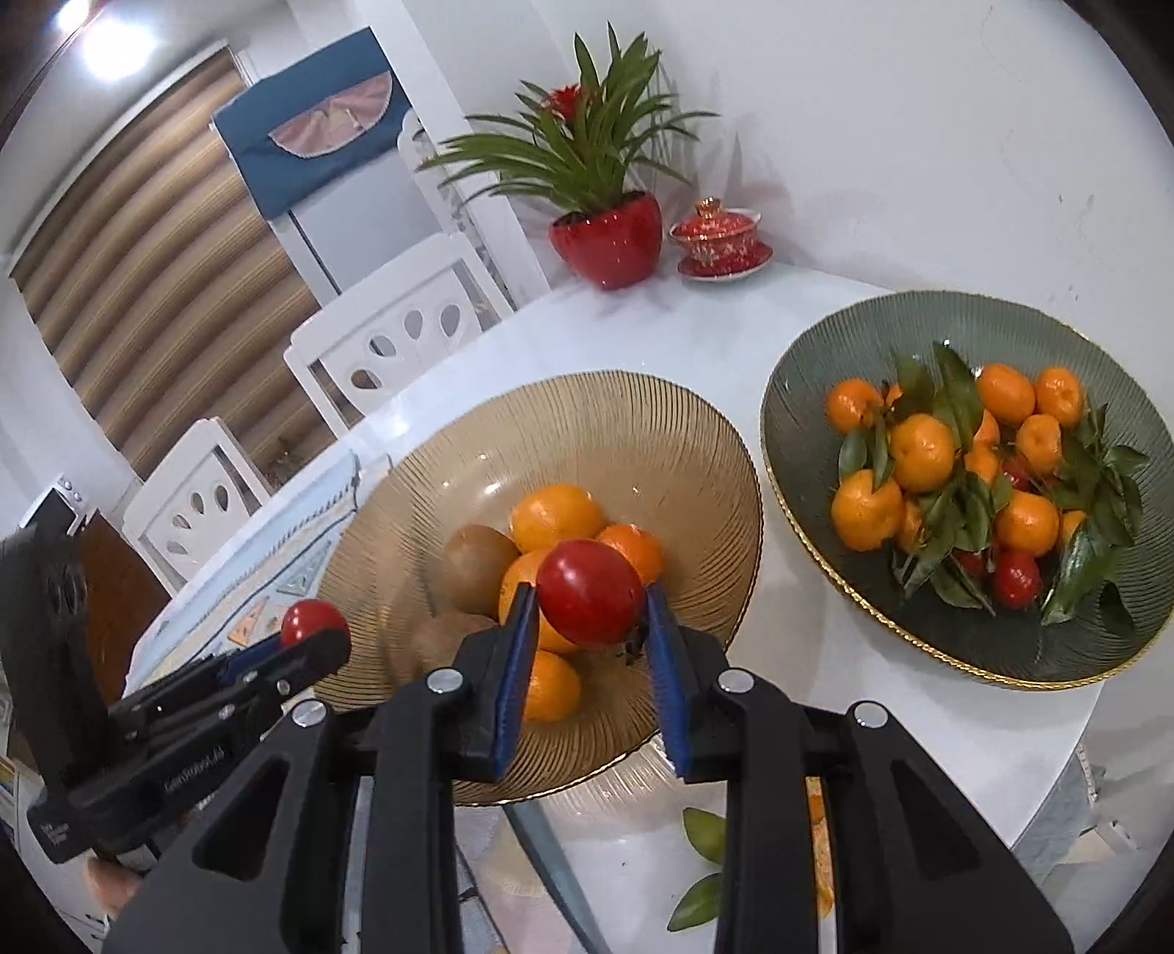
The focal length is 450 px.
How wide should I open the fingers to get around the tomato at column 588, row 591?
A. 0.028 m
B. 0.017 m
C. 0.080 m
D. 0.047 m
A
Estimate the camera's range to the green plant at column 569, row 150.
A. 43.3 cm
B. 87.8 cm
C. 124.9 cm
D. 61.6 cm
A
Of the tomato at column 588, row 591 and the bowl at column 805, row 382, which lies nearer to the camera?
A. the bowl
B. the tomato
B
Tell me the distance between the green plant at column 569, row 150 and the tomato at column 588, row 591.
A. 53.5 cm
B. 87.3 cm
A
